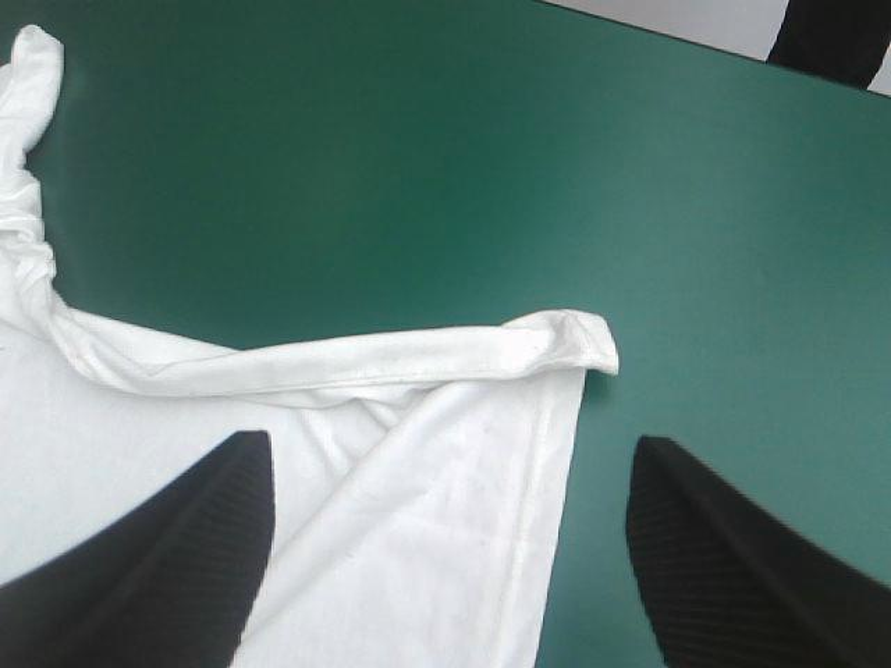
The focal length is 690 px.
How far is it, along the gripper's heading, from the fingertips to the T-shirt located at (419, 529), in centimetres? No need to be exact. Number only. 17
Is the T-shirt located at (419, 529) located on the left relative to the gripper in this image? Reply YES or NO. YES
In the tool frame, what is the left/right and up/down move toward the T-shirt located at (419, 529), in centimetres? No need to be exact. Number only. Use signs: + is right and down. -1, 15
